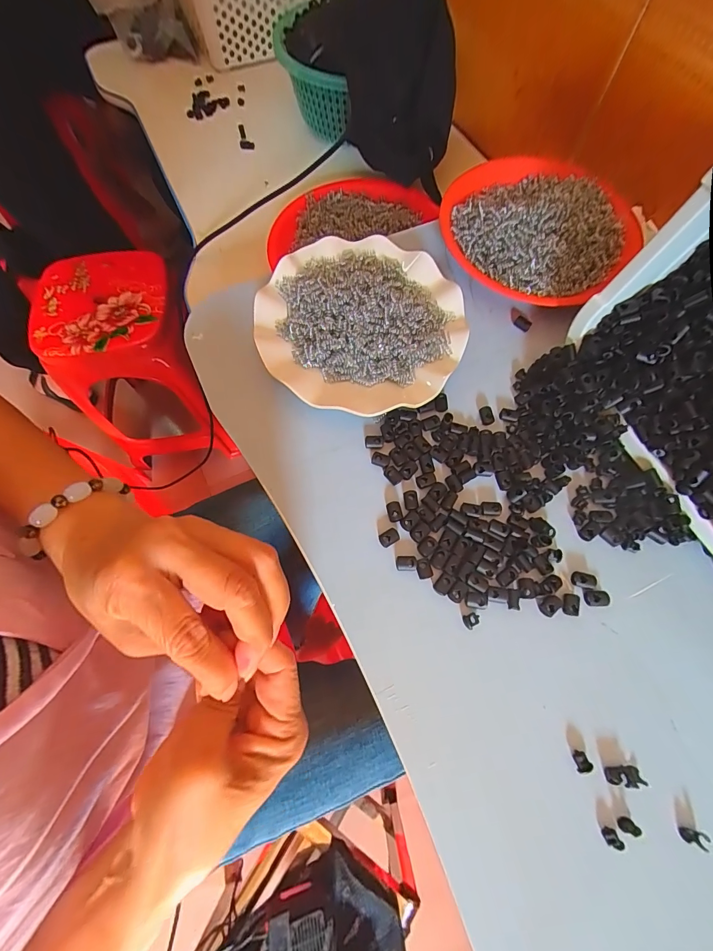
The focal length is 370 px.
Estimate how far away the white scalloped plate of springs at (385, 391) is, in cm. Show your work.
Endpoints: (253, 326), (468, 326)
Real span ~ 19.1 cm
Apparent span = 468 - 253 = 215 px
Distance from the camera = focal length * real span / apparent span = 370 * 19.1 / 215 = 32.9 cm
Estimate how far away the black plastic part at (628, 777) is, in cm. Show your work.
Endpoints: (605, 779), (647, 782)
Real span ~ 2.6 cm
Apparent span = sqrt((647 - 605)**2 + (782 - 779)**2) = 42 px
Distance from the camera = focal length * real span / apparent span = 370 * 2.6 / 42 = 22.9 cm
